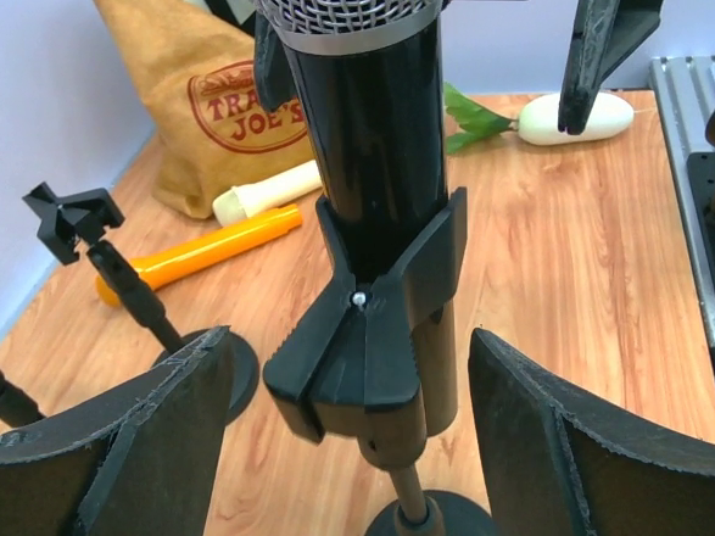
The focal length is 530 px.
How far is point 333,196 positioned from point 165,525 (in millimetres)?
102

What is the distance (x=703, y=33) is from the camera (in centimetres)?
68.3

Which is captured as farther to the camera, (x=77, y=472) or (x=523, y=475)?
(x=523, y=475)

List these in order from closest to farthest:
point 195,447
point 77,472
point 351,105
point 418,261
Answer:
point 77,472 < point 195,447 < point 351,105 < point 418,261

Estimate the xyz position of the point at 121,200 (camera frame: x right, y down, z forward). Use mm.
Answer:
(-321, -92, 713)

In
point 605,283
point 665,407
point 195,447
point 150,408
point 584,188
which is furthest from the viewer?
point 584,188

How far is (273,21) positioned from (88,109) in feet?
2.30

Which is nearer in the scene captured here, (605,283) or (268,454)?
(268,454)

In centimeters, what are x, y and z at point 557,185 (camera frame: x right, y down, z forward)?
(22.4, -9.2, 59.2)

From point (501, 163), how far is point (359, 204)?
51.5 cm

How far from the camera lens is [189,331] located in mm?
543

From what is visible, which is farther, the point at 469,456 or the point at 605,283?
the point at 605,283

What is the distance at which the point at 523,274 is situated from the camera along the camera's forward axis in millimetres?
519

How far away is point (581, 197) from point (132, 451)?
578 mm

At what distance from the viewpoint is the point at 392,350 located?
13.4 cm

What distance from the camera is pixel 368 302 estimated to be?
0.483 feet

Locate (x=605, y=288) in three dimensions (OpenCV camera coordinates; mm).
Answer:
(233, 19, 492)

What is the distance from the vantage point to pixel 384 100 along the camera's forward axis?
5.37 inches

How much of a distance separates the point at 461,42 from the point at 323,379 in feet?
2.42

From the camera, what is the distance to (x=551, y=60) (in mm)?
750

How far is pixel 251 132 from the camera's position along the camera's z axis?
60.0 cm

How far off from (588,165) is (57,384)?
0.62 meters

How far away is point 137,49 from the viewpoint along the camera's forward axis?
0.58 m
